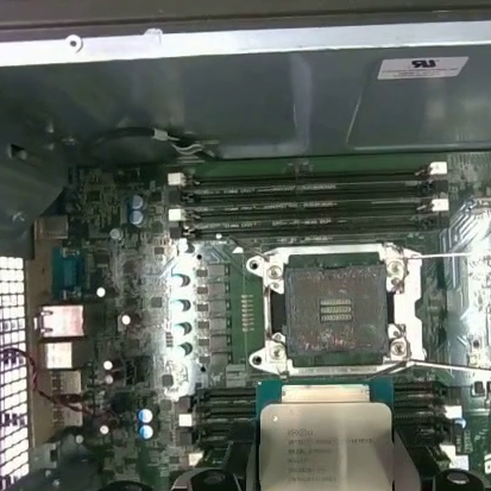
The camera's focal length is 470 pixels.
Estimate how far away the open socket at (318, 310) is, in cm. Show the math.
True size ≈ 8.6 cm
Endpoints: (266, 312), (414, 307)
Size in the image = √((414 − 266)² + (312 − 307)²) = 148 px
Distance from the camera = focal length × true size ÷ size in the image = 470 × 8.6 ÷ 148 = 27.3 cm
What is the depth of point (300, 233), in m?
0.278
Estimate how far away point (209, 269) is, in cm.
27.5
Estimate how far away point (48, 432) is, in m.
0.256
